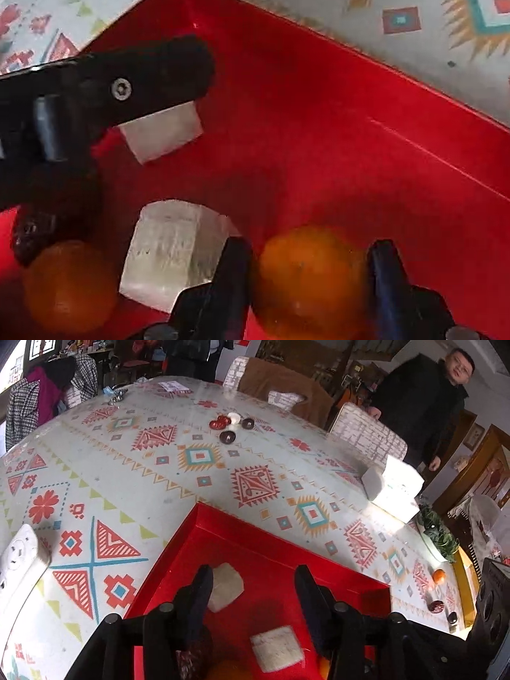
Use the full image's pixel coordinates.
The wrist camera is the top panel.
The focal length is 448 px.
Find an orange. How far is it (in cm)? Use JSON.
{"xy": [309, 292], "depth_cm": 10.6}
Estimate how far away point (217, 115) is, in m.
0.189
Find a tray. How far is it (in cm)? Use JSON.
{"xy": [459, 186], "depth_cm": 15.1}
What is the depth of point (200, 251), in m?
0.125
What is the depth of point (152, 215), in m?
0.132
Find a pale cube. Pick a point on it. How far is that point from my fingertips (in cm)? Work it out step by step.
Where the fingertips would meet: at (309, 258), depth ≈ 12.9 cm
Pale cube: at (160, 132), depth ≈ 16.7 cm
Forward = object depth − fingertip depth = 16.7 − 12.9 = 3.8 cm
Right of the fingertips ≈ -5.7 cm
Down from the fingertips ≈ -3.8 cm
Straight-line distance = √(forward² + right² + down²) = √(3.8² + (-5.7)² + (-3.8)²) = 7.8 cm
